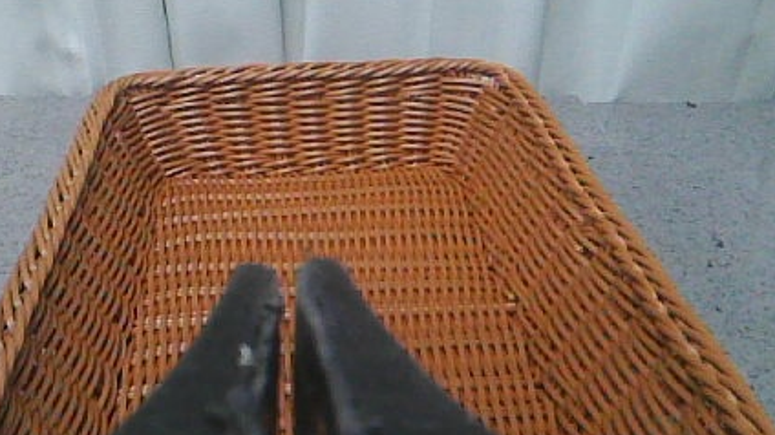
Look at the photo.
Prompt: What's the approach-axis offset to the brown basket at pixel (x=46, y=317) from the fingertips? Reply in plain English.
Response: Around 19.2 centimeters to go.

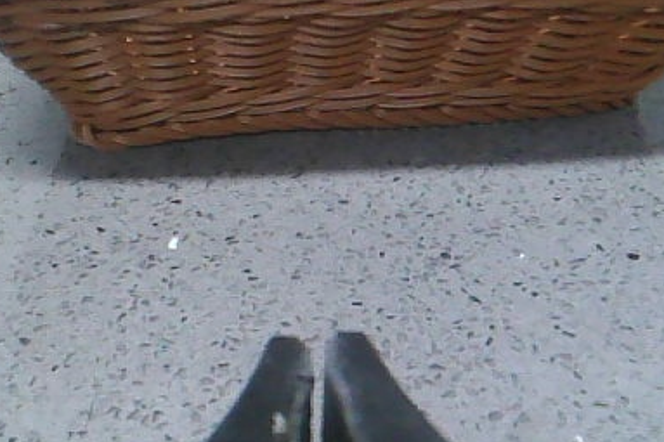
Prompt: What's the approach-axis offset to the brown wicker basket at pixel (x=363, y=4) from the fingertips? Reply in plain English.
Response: Around 11.3 centimeters to go.

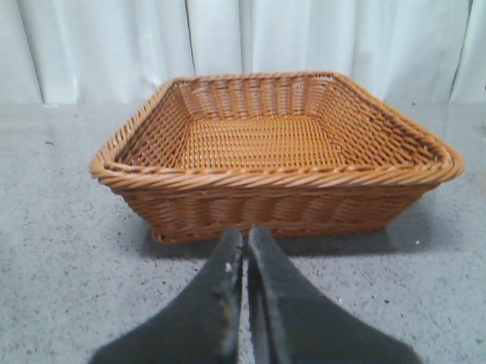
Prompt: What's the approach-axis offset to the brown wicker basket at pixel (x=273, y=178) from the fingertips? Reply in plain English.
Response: Around 10.6 centimeters to go.

